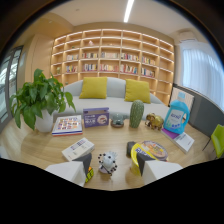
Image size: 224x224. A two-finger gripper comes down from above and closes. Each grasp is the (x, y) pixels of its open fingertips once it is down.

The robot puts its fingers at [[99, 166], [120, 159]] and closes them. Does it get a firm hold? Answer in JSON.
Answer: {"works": true}

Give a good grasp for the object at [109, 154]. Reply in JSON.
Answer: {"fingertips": [[99, 164], [119, 153]]}

